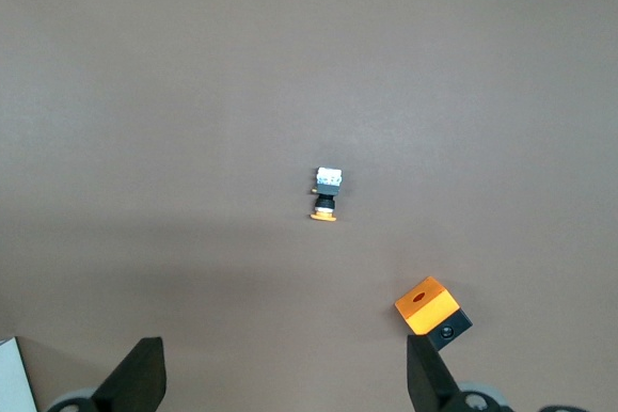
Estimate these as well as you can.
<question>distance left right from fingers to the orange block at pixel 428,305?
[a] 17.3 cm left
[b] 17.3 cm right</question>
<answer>[b]</answer>
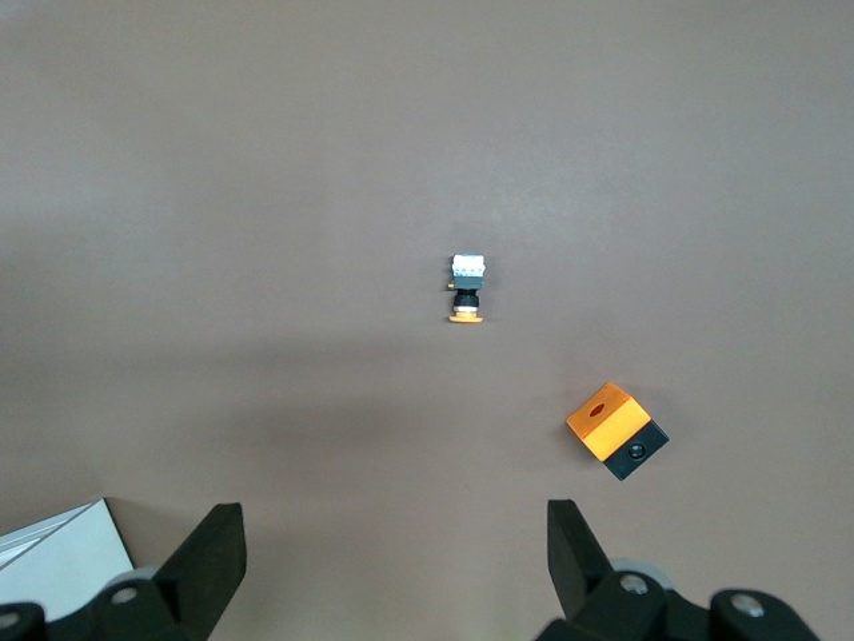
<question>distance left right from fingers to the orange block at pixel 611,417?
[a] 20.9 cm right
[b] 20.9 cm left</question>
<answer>[a]</answer>
